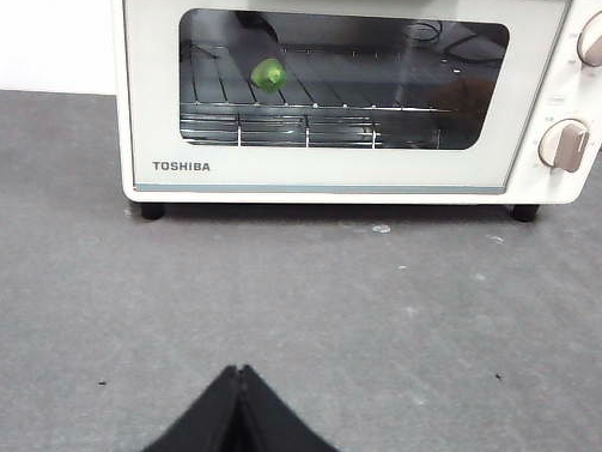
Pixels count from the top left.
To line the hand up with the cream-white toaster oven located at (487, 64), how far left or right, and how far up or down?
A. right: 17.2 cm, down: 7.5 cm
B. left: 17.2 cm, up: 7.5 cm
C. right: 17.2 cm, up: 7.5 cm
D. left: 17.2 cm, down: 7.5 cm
C
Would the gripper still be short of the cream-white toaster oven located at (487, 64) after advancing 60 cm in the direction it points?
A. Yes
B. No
B
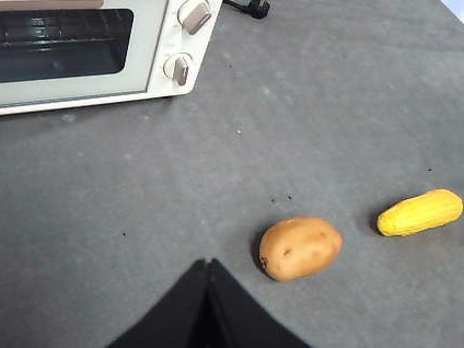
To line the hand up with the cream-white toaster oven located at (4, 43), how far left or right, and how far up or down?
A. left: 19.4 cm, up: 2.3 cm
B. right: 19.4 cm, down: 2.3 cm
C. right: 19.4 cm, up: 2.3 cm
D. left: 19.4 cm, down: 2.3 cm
A
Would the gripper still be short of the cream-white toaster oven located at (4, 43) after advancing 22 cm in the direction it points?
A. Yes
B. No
A
